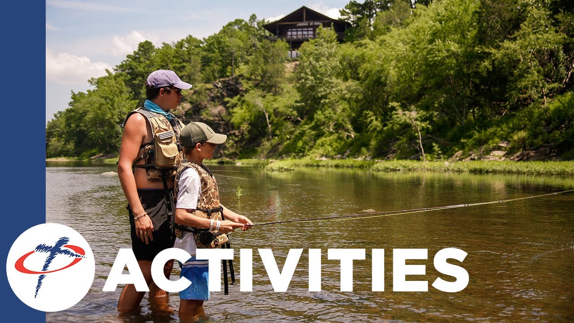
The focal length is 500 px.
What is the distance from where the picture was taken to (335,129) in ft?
186

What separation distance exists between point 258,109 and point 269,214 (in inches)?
2283

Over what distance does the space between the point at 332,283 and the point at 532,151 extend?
30.0m

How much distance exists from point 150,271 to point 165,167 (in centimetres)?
104

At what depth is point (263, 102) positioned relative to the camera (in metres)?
70.8

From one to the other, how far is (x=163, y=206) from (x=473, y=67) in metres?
39.8

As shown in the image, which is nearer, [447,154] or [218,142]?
[218,142]

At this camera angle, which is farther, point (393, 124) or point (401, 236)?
point (393, 124)

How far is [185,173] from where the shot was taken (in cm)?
421

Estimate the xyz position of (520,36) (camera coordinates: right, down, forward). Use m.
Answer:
(16.14, -8.63, 34.50)

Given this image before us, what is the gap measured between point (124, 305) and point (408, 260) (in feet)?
14.7

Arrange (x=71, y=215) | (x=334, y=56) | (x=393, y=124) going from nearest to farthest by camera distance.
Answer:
(x=71, y=215) → (x=393, y=124) → (x=334, y=56)

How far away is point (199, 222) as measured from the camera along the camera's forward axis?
4.18 meters

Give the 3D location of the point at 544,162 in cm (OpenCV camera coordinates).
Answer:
(1476, 4, 2859)

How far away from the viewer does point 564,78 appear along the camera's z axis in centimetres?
3434

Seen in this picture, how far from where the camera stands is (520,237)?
31.1ft

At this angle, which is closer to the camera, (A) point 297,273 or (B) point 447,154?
(A) point 297,273

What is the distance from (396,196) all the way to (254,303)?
42.2 ft

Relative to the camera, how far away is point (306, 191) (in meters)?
20.3

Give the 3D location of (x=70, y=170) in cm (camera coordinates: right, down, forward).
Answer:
(-1965, 79, 4531)

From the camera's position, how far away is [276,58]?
2859 inches

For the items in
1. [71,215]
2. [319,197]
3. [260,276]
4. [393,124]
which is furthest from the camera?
[393,124]

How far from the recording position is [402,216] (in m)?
12.8
